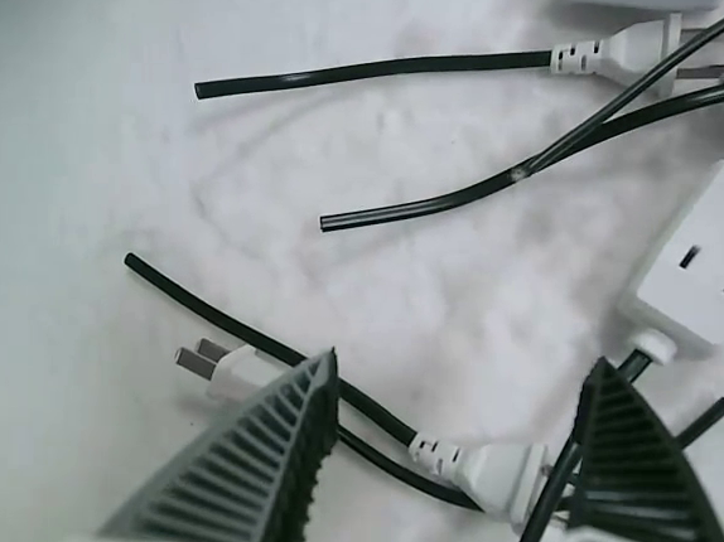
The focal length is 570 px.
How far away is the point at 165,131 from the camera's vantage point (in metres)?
0.232

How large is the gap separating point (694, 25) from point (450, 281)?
11.0 cm

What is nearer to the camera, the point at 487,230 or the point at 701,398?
the point at 701,398

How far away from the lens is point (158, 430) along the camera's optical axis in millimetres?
202

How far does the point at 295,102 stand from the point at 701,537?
0.615 feet

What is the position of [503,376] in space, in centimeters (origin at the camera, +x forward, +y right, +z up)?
(17.3, 4.3, -3.2)

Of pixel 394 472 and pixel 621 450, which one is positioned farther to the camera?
pixel 394 472

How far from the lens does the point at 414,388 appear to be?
17.9 centimetres

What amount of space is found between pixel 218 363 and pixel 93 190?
107 millimetres

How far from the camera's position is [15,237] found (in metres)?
0.241

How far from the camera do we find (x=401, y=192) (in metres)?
0.197

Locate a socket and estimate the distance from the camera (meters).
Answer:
(709, 257), 0.146 meters

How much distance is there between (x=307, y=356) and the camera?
19.2 cm

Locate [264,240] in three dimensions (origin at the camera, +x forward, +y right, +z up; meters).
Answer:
(0.208, -0.036, 0.011)

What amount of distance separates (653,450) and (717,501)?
0.265 ft

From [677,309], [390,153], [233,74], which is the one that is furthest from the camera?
[233,74]

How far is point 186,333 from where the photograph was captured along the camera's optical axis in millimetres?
208

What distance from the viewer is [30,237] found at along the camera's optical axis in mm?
239

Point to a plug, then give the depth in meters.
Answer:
[493, 470], 0.155 meters
